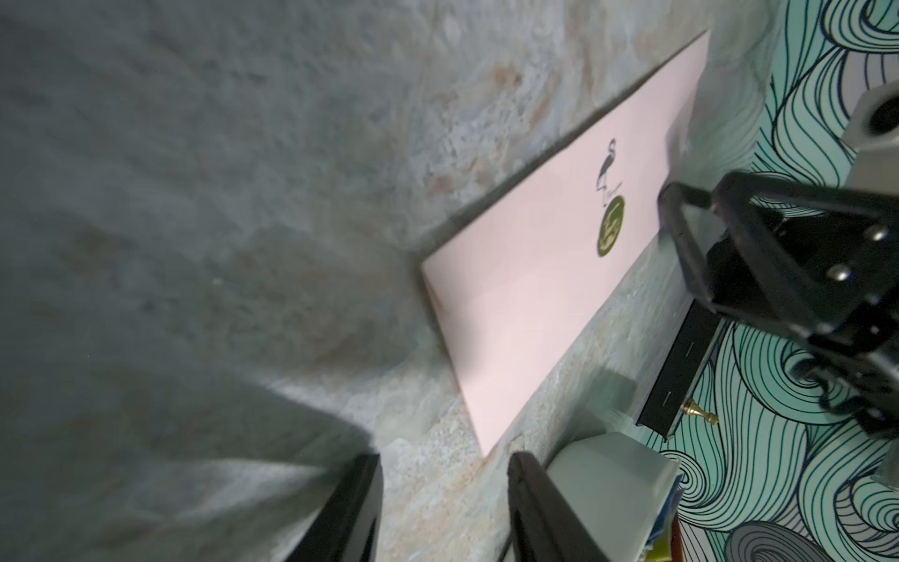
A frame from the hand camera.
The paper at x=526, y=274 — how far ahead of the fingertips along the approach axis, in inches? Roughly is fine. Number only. 2
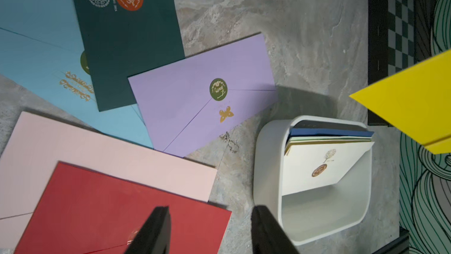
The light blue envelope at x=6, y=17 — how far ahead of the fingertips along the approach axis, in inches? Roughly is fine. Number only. 5
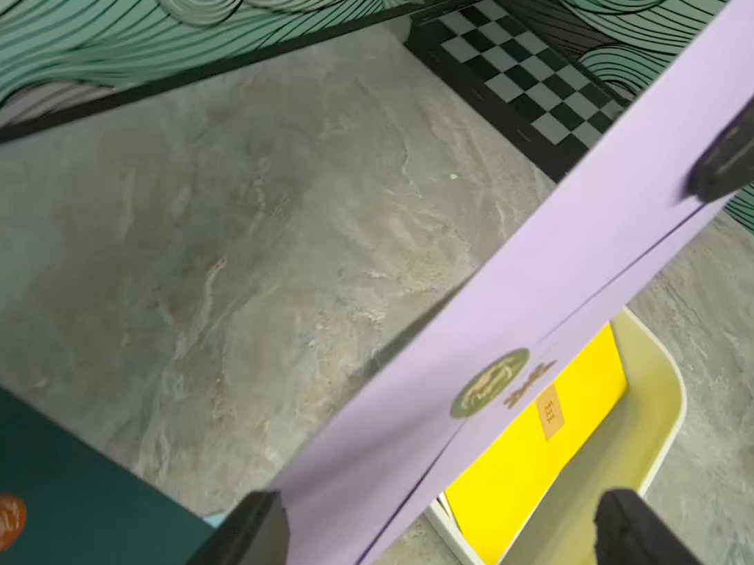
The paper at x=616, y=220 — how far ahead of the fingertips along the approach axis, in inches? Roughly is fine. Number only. 2
